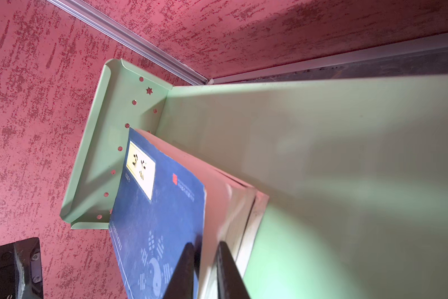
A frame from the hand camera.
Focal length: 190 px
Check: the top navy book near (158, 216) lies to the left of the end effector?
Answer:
Yes
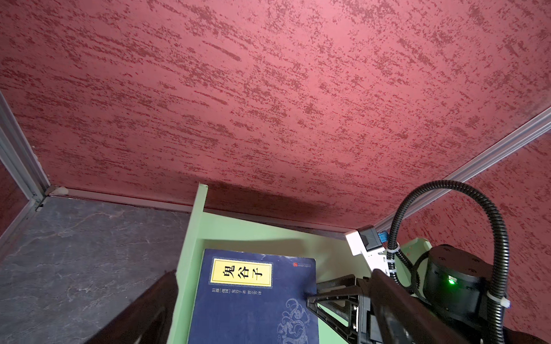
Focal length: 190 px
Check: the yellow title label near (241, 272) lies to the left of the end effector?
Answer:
Yes
